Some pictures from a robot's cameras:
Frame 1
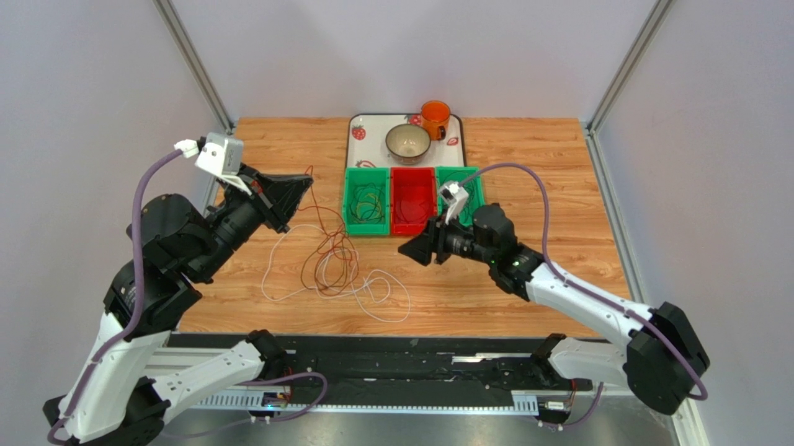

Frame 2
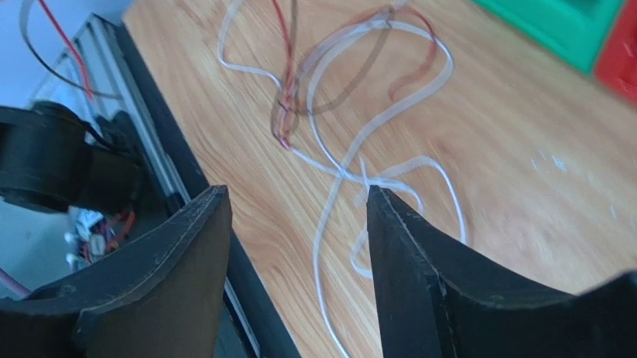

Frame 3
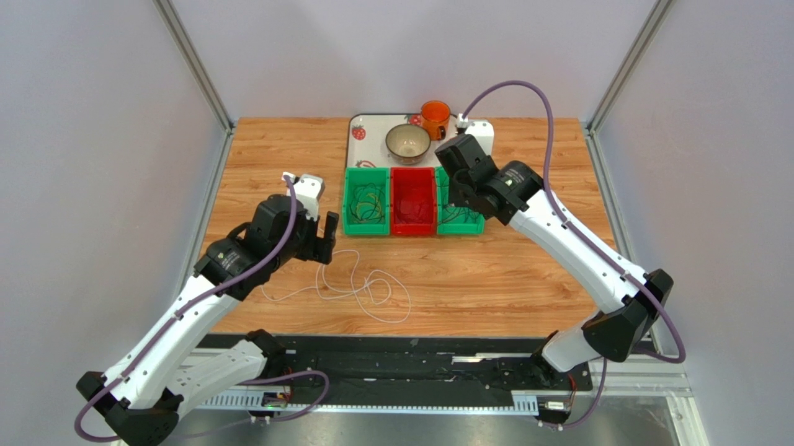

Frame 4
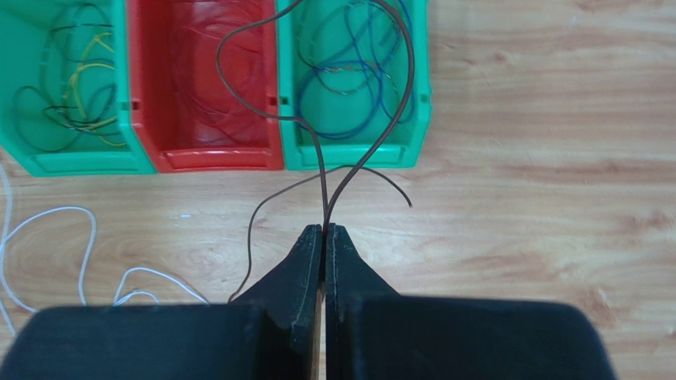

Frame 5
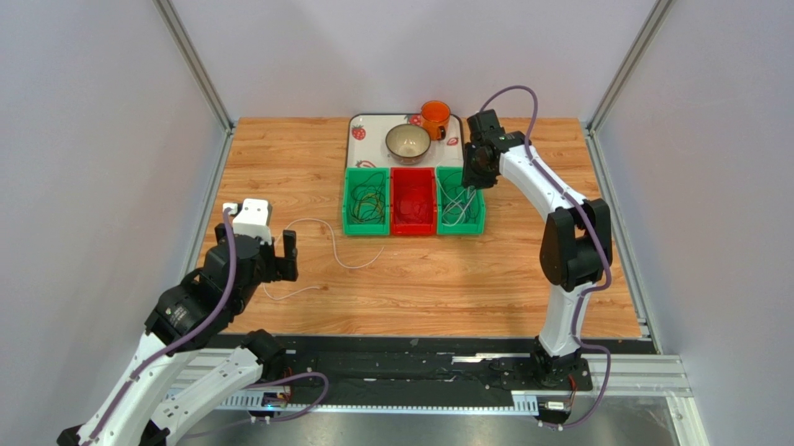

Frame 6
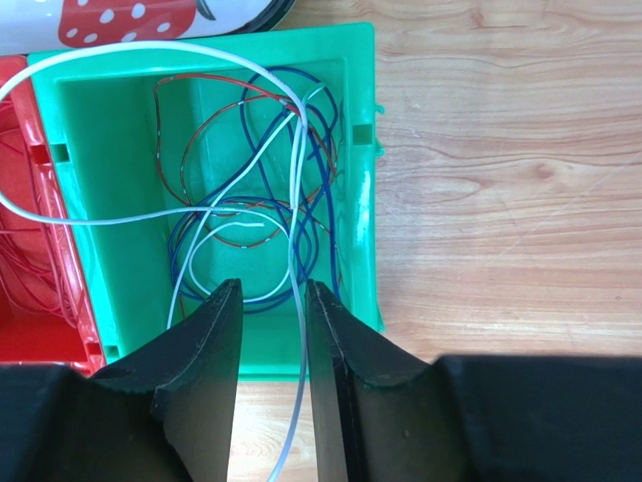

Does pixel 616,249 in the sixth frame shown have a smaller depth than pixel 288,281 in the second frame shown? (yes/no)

Yes

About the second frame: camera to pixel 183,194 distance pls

Roughly 0.479 metres

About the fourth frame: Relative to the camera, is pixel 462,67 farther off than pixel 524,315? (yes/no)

Yes

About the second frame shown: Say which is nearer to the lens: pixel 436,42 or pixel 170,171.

Pixel 436,42

